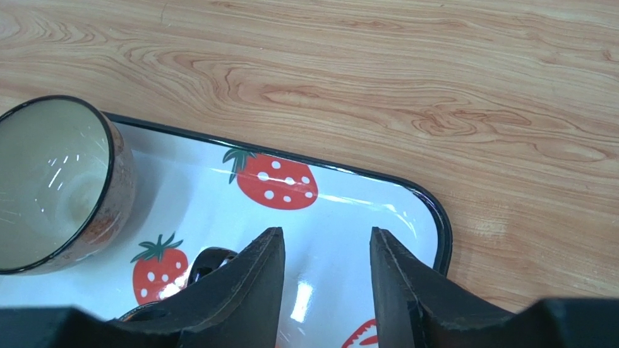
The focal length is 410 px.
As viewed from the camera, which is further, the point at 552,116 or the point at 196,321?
the point at 552,116

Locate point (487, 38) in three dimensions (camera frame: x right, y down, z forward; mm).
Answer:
(140, -106, 317)

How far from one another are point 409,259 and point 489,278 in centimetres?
17.4

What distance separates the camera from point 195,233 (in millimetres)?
311

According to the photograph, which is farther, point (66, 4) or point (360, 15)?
point (66, 4)

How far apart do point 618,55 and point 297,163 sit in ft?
0.805

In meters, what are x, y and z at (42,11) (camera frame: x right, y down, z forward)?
(-0.290, -0.176, 0.461)

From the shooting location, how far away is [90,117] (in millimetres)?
301

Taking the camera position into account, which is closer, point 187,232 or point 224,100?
point 187,232

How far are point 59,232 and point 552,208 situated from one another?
36.1 cm

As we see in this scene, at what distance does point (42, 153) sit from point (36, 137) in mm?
14

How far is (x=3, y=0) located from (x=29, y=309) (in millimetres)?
591

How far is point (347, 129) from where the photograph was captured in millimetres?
317

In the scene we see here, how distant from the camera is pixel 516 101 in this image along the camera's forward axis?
0.292m

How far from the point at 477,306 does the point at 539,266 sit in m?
0.208

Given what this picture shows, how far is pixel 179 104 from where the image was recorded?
366 mm

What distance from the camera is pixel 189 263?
0.303 m

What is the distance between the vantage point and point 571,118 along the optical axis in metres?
0.278

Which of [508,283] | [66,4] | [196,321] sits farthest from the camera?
[66,4]

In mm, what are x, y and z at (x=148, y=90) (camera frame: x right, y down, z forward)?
(-146, -76, 381)

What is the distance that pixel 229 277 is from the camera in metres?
0.097

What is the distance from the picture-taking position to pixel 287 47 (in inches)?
14.22

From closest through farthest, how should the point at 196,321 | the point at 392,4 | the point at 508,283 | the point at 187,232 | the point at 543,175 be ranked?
1. the point at 196,321
2. the point at 508,283
3. the point at 543,175
4. the point at 187,232
5. the point at 392,4
